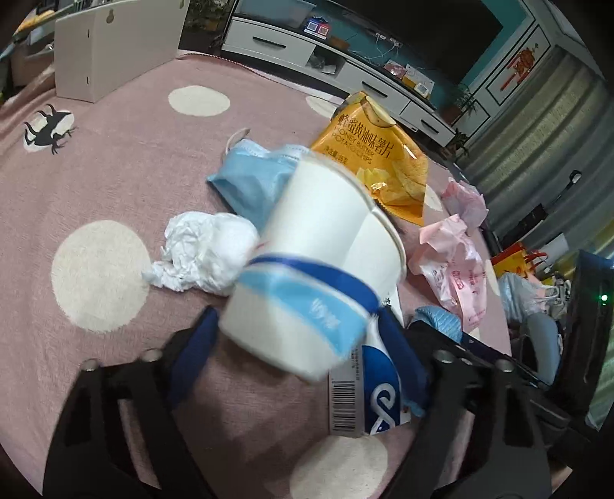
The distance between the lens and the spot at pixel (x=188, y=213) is 116 millimetres.
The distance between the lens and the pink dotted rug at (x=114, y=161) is 133 millimetres.
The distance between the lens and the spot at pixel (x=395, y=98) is 1452 millimetres.
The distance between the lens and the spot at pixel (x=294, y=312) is 84 millimetres.
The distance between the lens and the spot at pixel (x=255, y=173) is 128 millimetres.
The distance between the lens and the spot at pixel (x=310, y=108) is 288 millimetres.
